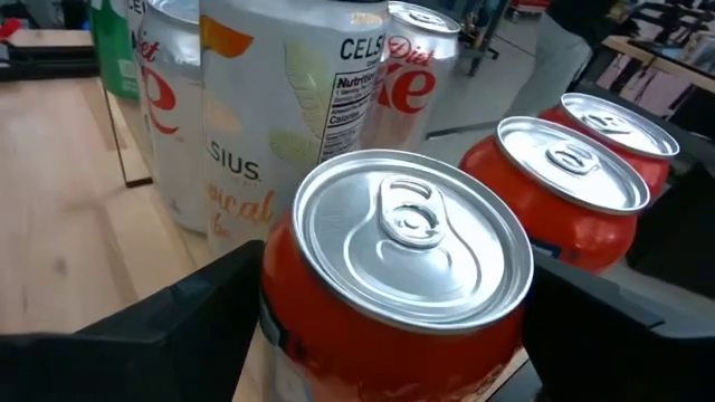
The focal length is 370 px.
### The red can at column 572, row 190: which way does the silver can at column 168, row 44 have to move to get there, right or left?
Right

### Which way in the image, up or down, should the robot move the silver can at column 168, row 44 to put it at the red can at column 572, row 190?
Down

